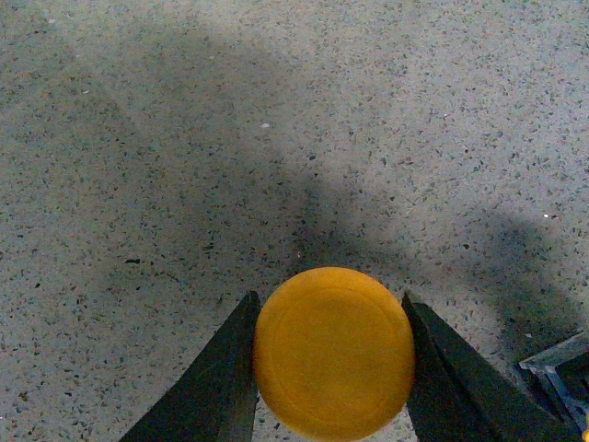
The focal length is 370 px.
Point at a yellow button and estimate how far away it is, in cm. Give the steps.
Position in the image: (334, 356)
Edge pixels: (254, 354), (413, 354)
Size in pixels = 413 − 254 = 159 px
Physical size ≈ 3.6 cm
Distance from the camera = focal length × physical size / size in pixels = 370 × 3.6 / 159 = 8.4 cm
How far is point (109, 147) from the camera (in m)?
0.184
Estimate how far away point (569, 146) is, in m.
0.178
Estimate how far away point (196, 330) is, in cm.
15.1
